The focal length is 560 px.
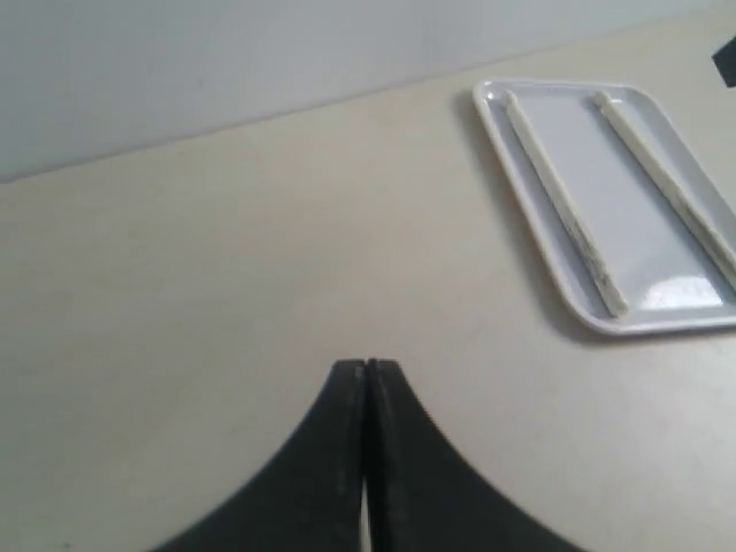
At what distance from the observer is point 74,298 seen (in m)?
0.335

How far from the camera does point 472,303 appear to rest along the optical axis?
0.383 m

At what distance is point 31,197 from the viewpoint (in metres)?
0.373

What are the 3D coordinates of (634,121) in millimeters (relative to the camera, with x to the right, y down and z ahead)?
(253, -122, 539)

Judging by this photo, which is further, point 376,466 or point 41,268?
point 41,268

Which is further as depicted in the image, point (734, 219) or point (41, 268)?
point (734, 219)

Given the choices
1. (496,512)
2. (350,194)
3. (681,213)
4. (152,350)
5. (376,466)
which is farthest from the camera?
(681,213)

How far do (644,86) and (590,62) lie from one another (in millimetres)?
59

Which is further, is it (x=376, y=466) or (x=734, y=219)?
(x=734, y=219)

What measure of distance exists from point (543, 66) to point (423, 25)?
0.537ft

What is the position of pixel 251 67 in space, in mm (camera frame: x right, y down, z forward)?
(-83, -132, 411)

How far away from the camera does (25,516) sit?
0.264 m

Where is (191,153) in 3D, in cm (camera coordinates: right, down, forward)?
(-12.9, -7.2, 42.1)

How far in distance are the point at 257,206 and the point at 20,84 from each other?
156 millimetres

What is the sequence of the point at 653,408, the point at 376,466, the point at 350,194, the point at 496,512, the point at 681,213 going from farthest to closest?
the point at 681,213
the point at 350,194
the point at 653,408
the point at 376,466
the point at 496,512

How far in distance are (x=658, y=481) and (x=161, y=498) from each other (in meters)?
0.274

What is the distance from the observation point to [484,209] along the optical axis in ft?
1.440

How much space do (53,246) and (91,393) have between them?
0.342 ft

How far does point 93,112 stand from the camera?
37.1cm

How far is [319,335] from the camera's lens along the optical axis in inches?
13.69

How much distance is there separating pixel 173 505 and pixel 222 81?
27.7 cm

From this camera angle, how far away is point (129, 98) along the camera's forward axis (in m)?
0.377

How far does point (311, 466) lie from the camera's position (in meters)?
0.077
